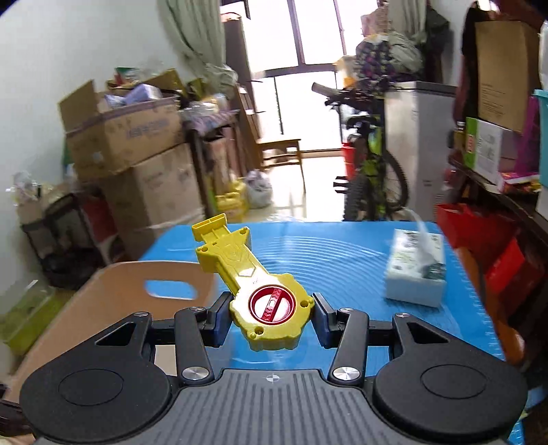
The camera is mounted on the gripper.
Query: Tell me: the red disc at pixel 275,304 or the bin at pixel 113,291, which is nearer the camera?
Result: red disc
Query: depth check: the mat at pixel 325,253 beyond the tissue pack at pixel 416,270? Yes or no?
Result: yes
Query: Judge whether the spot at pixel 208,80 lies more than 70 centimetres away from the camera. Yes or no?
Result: yes
